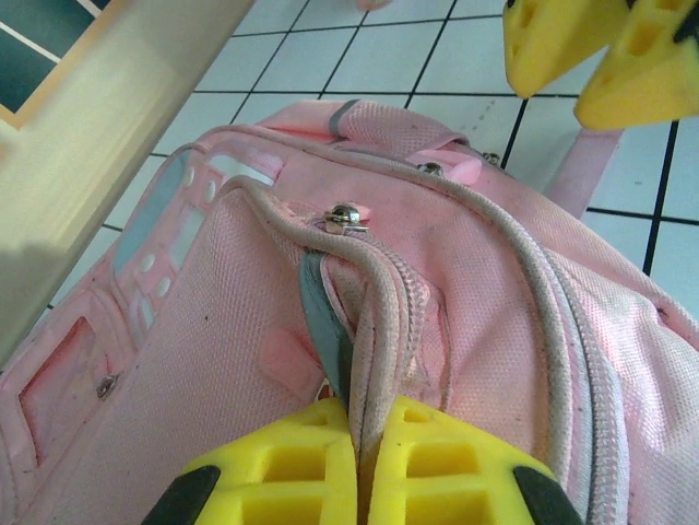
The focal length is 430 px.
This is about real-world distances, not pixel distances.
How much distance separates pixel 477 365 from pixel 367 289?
0.034 m

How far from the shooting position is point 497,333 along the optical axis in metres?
0.102

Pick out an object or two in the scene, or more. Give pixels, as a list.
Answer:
- metal slider (345, 216)

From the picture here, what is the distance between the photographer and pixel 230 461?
0.213 feet

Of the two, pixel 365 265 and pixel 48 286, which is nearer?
pixel 365 265

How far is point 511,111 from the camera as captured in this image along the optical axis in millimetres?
341

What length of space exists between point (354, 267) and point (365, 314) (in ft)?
0.044

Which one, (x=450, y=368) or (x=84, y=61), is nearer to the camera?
(x=450, y=368)

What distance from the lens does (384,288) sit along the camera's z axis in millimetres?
87

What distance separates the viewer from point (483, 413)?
0.096 meters

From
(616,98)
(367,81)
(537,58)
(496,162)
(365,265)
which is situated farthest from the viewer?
(367,81)

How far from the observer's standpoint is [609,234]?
0.883 feet

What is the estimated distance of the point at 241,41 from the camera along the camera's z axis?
21.77 inches

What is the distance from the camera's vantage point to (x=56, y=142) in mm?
452

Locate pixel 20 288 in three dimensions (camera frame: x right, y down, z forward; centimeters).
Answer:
(-34.1, 2.4, 44.6)

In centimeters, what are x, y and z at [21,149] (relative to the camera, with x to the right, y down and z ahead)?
(-32.7, -11.6, 42.8)

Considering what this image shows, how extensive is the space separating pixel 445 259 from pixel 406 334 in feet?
0.137

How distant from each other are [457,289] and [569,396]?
37 millimetres
